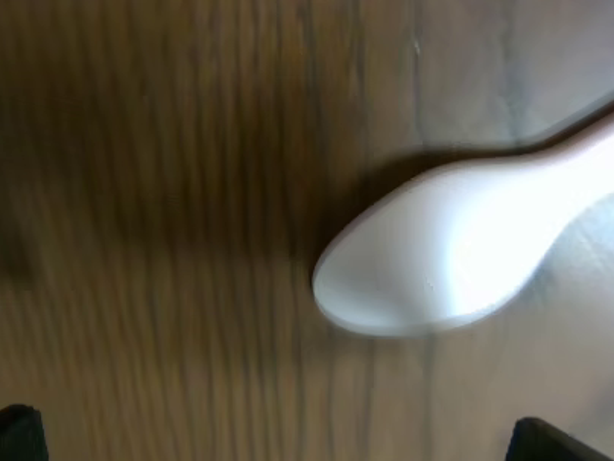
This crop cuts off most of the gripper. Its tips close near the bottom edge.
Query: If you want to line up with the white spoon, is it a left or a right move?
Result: Right
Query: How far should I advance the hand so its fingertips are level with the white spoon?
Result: Approx. 2.7 centimeters
